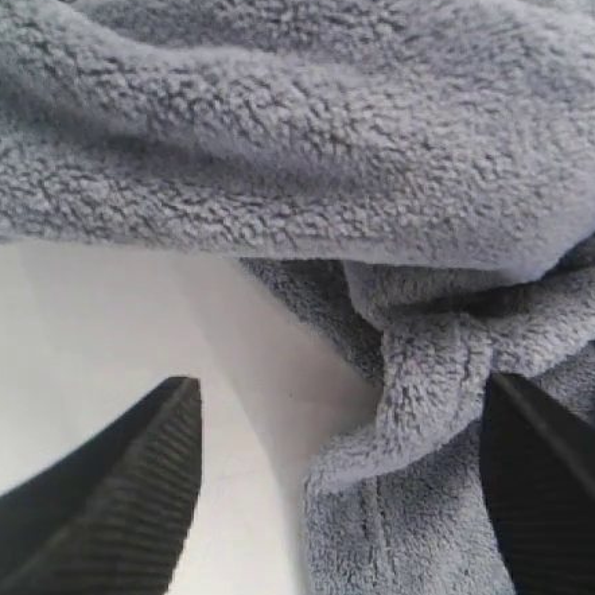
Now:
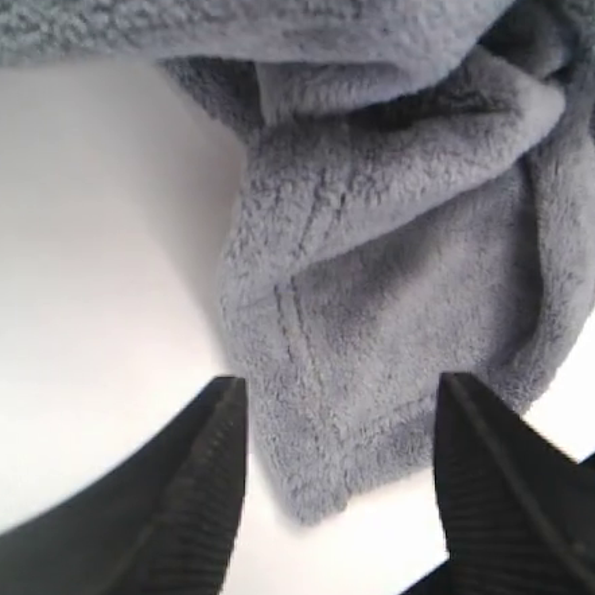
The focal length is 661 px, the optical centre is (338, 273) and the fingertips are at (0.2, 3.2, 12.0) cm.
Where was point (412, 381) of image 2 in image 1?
[489, 581]
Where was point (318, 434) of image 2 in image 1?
out of view
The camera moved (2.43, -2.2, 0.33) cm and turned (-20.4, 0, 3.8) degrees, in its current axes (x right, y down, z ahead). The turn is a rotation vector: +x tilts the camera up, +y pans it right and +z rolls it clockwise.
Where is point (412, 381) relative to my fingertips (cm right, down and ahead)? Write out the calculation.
Same point in image 1: (489, 581)
Lens distortion: small
Without the rotation = (489, 581) rotated by (20.4, 0, -3.8) degrees = (487, 317)
Disparity in x = 487 - 412 = 75 px
Pixels from centre = 487 - 338 = 149 px
Depth = (focal length · move right - pixels from centre · move ahead) / disparity = (661 · 2.43 - 149 · 0.33) / 75 = (1606.23 - 49.17) / 75 = 1557.06 / 75 = 20.8 cm
Right of the camera = (x - centre x) · depth / focal length = (412 - 338) · 20.8 / 661 = 2.3 cm
Down from the camera = (y - centre y) · depth / focal length = (381 - 273) · 20.8 / 661 = 3.4 cm
Offset = (right, down, depth) - fingertips = (2.3, 3.4, 20.8) - (0.2, 3.2, 12.0) = (2.1, 0.2, 8.8) cm
Would closing now pinch that exact spot? no
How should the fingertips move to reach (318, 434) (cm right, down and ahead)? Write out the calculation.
Same point in image 1: out of view, so can't triangulate
Estimated depth ≈ 20.4 cm
Right of the camera = (x - centre x) · depth / focal length = (318 - 338) · 20.4 / 661 = -0.6 cm
Down from the camera = (y - centre y) · depth / focal length = (434 - 273) · 20.4 / 661 = 5.0 cm
Offset = (right, down, depth) - fingertips = (-0.6, 5.0, 20.4) - (0.2, 3.2, 12.0) = (-0.8, 1.8, 8.4) cm
Would closing now pinch that exact spot? no
